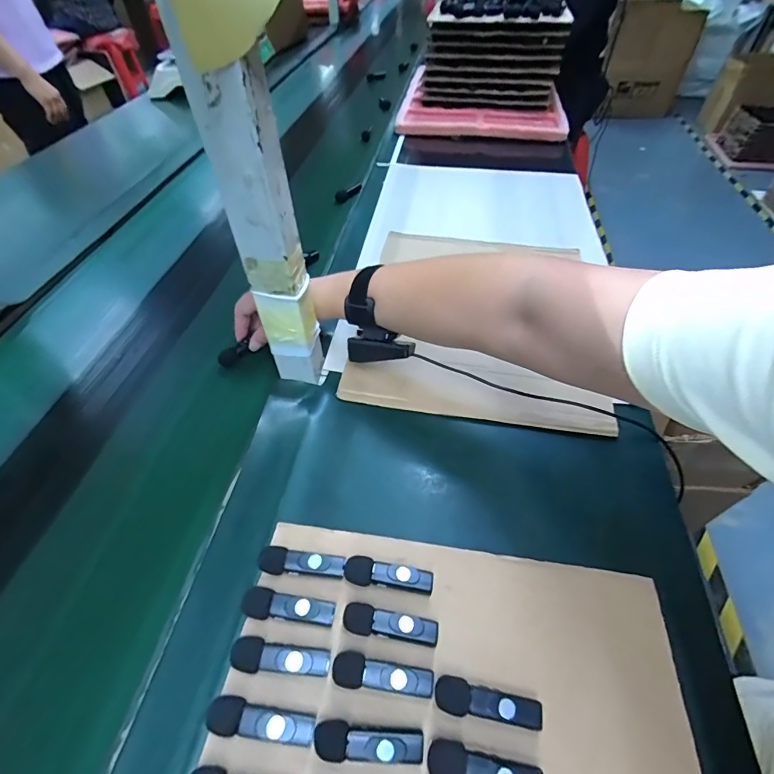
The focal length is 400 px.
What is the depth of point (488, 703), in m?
0.246
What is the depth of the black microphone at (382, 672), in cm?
26.2
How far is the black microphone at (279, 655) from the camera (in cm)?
26.8
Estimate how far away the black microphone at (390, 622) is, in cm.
28.0
